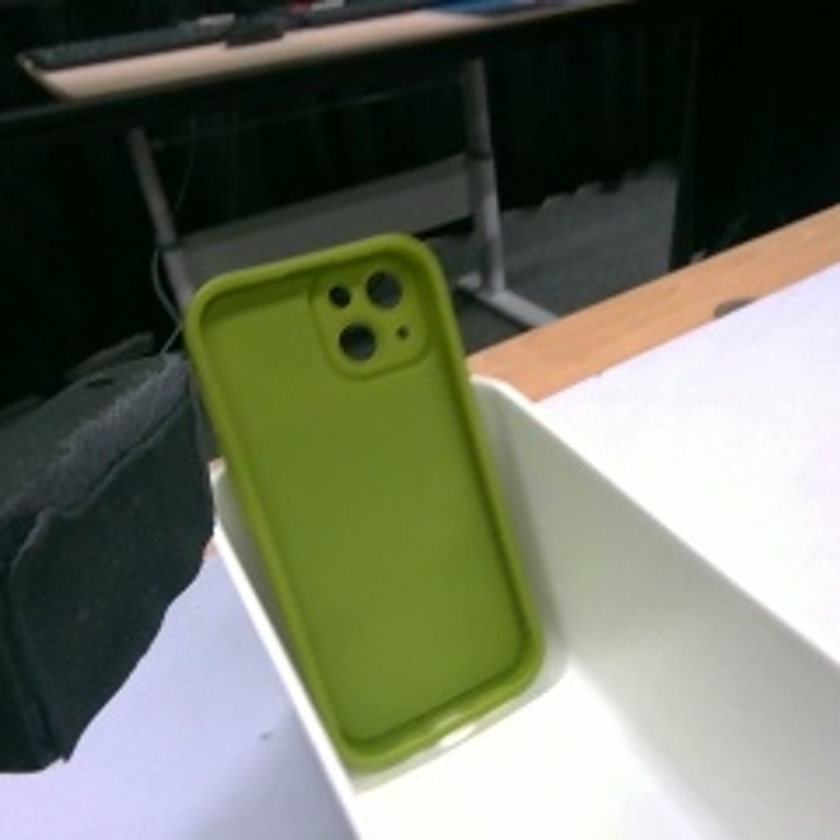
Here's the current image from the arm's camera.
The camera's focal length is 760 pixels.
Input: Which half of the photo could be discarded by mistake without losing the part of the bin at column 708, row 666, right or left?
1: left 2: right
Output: 1
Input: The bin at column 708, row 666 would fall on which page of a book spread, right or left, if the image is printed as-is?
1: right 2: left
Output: 1
